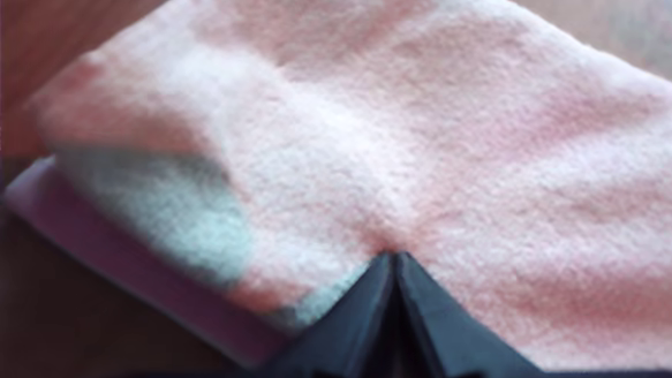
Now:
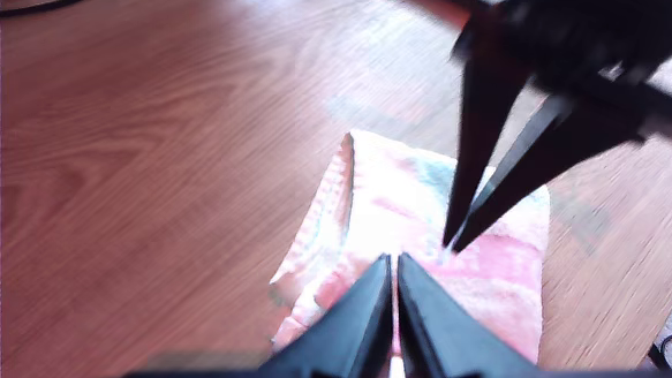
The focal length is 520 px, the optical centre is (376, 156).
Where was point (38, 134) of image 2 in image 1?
out of view
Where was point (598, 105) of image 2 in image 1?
out of view
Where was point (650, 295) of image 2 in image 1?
out of view
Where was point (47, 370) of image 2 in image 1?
out of view
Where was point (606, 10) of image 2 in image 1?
out of view
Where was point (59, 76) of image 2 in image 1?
out of view
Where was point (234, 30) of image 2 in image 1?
out of view
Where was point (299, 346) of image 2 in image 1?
on the gripper
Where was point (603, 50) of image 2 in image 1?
out of view
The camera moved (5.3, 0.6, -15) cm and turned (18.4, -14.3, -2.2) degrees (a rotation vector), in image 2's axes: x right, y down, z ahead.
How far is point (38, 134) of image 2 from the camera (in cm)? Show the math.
In image 1: out of view, so can't triangulate
Depth by eye ≈ 29.5 cm
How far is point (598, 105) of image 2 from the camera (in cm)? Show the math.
In image 1: out of view, so can't triangulate
Depth by eye ≈ 18.1 cm
